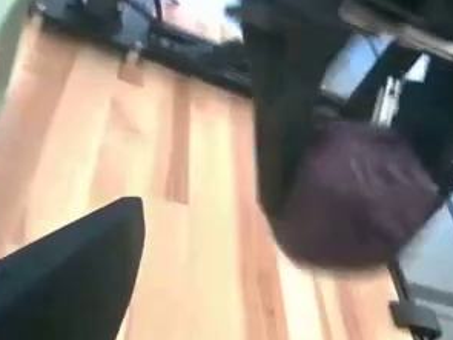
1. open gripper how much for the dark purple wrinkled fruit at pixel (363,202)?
48 mm
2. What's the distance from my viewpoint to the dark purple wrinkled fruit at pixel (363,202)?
170 mm
